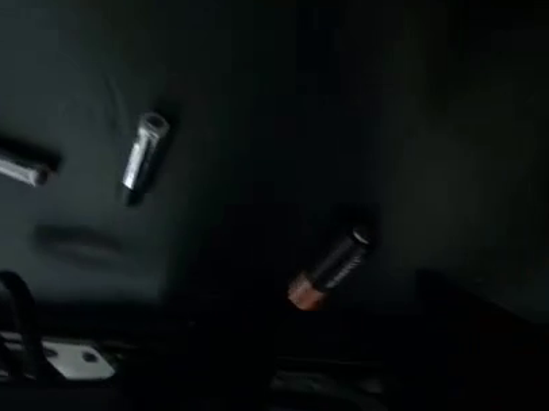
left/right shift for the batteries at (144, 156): Left by 7.0 centimetres.
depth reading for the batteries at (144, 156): 16.7 centimetres.
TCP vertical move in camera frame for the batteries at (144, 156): Up.
